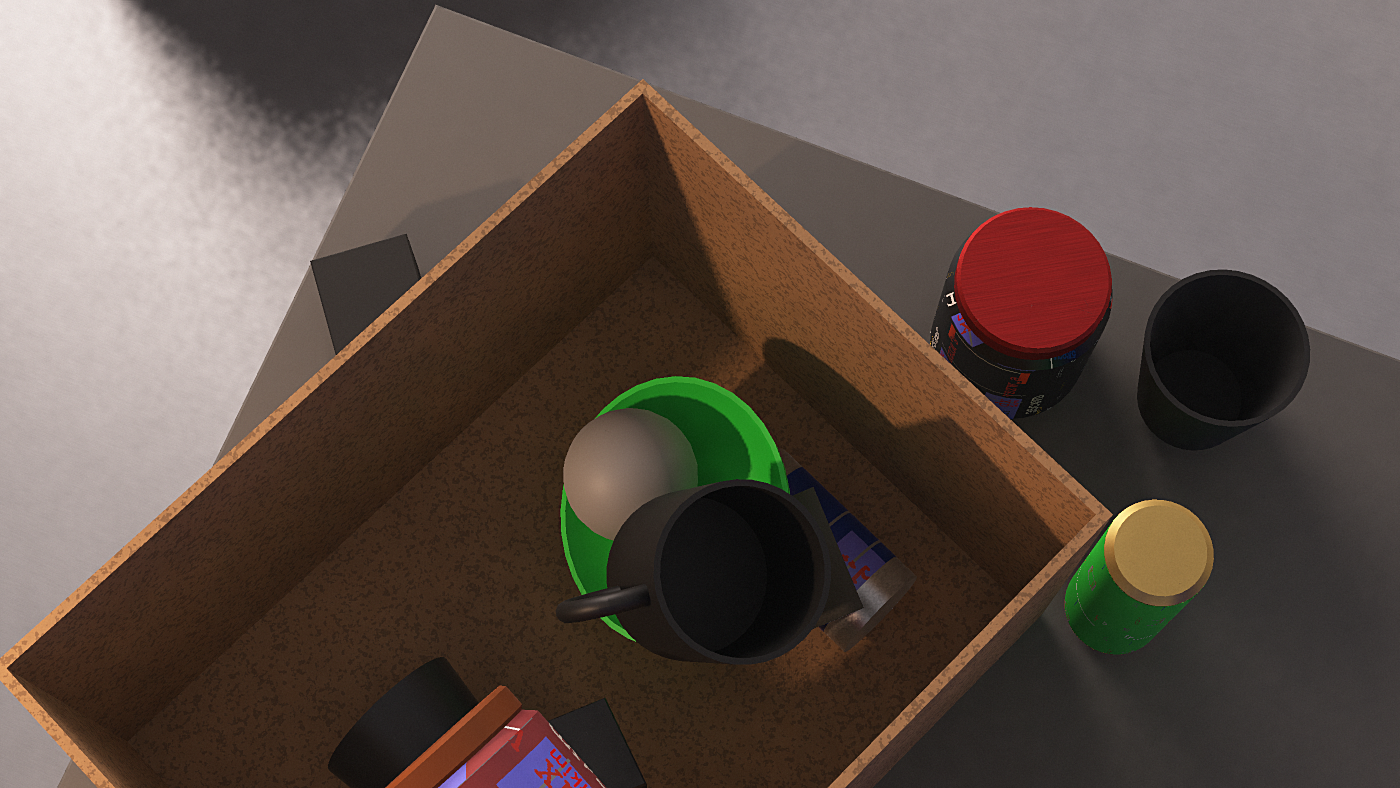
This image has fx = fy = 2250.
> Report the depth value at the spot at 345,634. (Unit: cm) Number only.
120.8
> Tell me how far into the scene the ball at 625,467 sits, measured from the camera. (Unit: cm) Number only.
111.6
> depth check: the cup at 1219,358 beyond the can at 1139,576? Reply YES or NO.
YES
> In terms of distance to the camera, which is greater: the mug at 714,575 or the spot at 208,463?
spot at 208,463
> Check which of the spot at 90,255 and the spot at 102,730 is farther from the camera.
spot at 90,255
